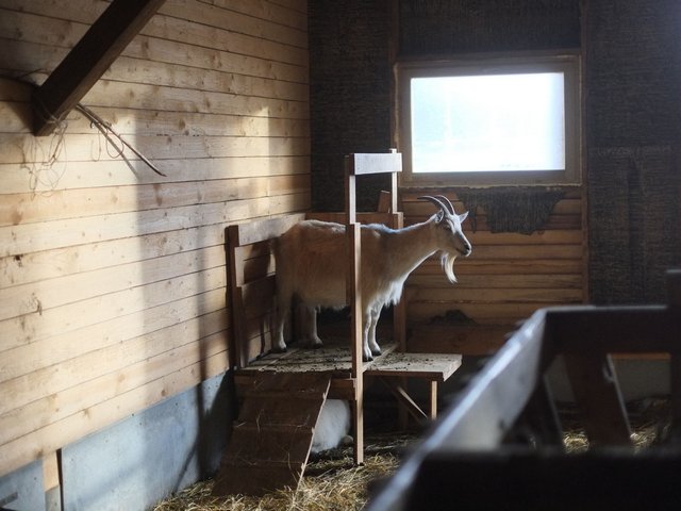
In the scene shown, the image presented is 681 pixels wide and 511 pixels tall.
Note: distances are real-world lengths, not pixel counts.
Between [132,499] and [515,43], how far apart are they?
4.09 metres

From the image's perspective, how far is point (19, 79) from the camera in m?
4.08

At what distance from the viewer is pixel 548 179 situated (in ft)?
23.2

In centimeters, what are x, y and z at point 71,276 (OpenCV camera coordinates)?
(-120, 9, 443)

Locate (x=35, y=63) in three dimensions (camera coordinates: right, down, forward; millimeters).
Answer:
(-1292, -814, 4191)

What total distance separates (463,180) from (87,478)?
368cm

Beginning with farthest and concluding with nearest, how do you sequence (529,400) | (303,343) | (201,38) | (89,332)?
1. (303,343)
2. (201,38)
3. (89,332)
4. (529,400)

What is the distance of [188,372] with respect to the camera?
18.1 ft

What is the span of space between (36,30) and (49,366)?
1.44m

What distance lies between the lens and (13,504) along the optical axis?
4086 millimetres

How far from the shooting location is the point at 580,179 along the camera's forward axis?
6.98 meters

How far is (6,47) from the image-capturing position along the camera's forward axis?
13.2 feet

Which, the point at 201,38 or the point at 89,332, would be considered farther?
the point at 201,38

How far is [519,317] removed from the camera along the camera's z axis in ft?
23.3

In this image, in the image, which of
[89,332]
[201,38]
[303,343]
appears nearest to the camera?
[89,332]

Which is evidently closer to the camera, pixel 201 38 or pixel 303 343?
pixel 201 38

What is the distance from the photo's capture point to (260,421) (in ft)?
18.6

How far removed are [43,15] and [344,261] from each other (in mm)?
2630

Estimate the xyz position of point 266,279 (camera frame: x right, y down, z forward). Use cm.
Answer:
(-48, 16, 640)

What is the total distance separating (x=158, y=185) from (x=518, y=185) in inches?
115

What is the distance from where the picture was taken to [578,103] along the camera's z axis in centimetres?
696

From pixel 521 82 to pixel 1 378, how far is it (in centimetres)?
445

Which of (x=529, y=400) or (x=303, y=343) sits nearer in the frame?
(x=529, y=400)
